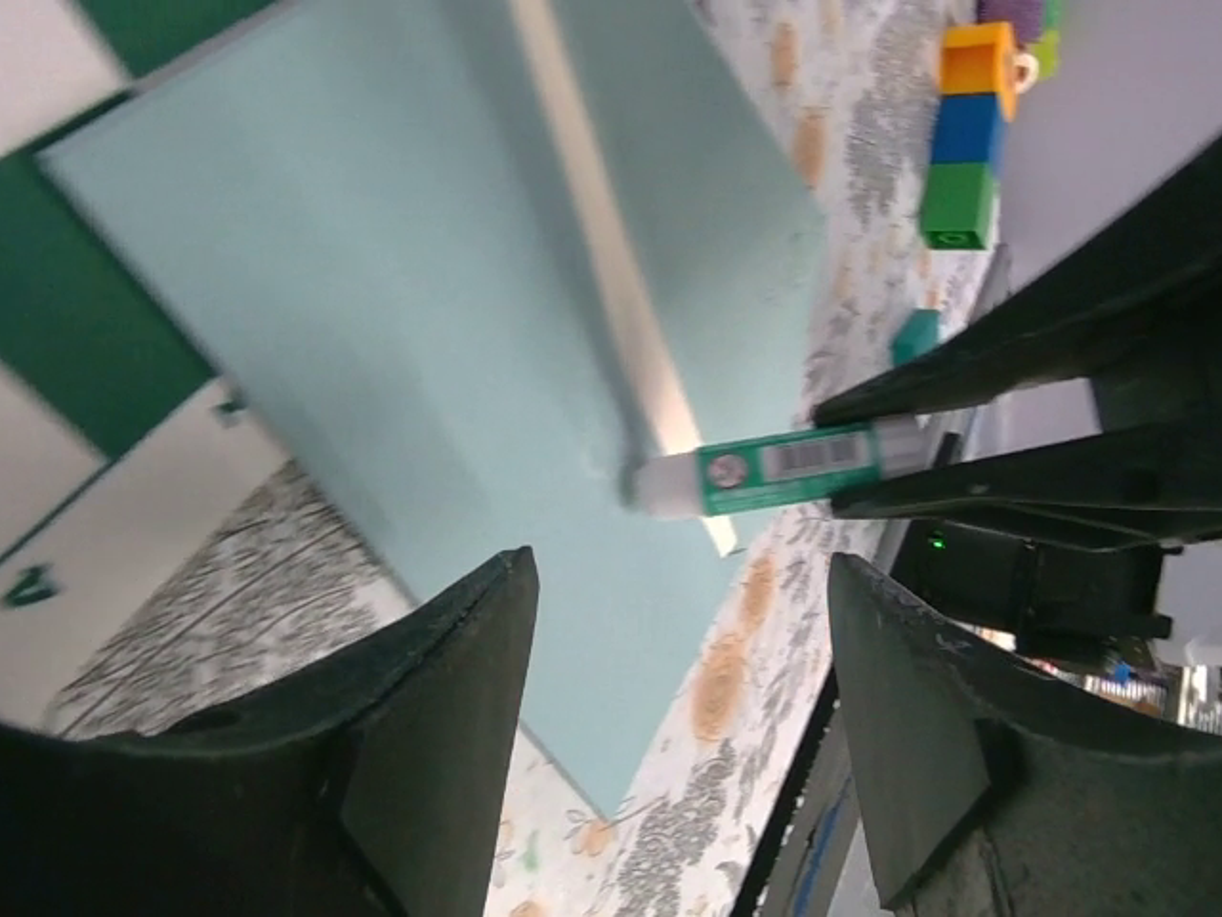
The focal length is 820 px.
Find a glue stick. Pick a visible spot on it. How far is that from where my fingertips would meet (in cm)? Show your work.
Where the fingertips would meet: at (679, 571), depth: about 14.9 cm
Glue stick: at (779, 469), depth: about 21.4 cm
Ahead = object depth - fingertip depth = 21.4 - 14.9 = 6.5 cm
Right of the fingertips: about 2.5 cm
Down from the fingertips: about -1.8 cm
Total distance = sqrt(ahead^2 + right^2 + down^2) = sqrt(6.5^2 + 2.5^2 + (-1.8)^2) = 7.2 cm
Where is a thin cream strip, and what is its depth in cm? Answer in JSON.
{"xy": [623, 285], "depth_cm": 21.6}
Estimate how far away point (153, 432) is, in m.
0.12
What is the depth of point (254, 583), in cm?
13.7
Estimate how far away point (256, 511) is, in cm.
13.5
